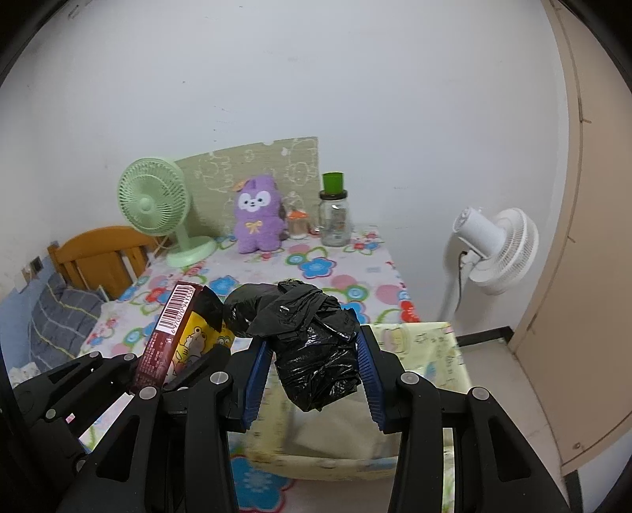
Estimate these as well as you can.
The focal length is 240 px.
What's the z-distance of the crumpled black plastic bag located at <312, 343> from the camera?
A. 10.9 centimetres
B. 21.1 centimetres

A.

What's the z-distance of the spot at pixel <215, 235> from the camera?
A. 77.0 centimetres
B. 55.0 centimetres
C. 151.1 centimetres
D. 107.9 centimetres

A.

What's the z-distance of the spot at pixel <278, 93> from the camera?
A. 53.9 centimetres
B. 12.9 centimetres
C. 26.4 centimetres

A.

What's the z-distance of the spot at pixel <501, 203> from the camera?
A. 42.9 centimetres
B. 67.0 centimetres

B.

